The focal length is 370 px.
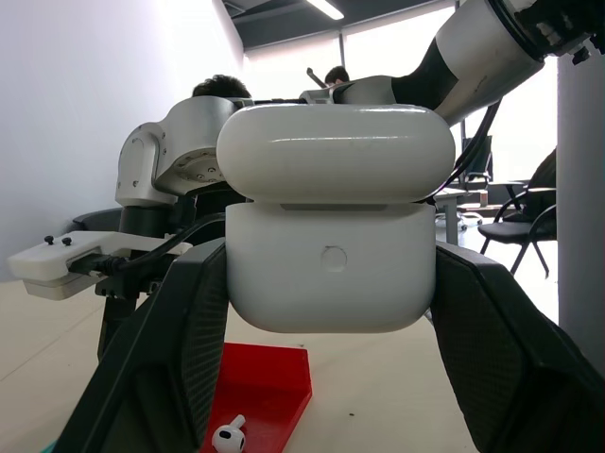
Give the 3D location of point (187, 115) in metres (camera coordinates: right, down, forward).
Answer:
(-0.079, -0.079, 0.265)

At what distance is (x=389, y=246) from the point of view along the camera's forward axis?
0.274ft

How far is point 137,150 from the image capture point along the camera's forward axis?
283 mm

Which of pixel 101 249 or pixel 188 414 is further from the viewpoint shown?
pixel 101 249

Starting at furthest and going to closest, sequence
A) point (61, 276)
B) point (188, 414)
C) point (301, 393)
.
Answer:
point (301, 393)
point (61, 276)
point (188, 414)

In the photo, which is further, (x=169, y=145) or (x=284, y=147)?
(x=169, y=145)

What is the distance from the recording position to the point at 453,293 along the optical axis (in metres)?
0.081

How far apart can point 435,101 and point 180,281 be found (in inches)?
10.86

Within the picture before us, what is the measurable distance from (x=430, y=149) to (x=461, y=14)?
0.248 meters

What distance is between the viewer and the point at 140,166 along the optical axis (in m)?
0.277

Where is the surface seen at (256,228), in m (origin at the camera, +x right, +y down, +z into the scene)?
(-0.010, 0.000, 0.085)

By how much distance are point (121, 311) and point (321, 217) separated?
0.225m

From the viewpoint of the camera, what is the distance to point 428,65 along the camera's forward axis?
28.7 centimetres

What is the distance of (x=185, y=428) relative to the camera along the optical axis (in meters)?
0.066

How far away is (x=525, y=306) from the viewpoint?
64 mm

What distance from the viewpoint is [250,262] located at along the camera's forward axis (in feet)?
0.279

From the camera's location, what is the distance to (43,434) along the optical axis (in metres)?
0.279

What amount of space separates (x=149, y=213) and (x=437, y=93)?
9.41 inches

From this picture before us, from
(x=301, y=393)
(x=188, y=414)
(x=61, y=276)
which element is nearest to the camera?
(x=188, y=414)

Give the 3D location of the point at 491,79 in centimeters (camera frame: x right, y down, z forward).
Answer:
(13.7, -10.6, 26.5)

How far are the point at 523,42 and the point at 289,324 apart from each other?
257 mm

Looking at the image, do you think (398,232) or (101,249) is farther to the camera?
(101,249)

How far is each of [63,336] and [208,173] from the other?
35.9 centimetres
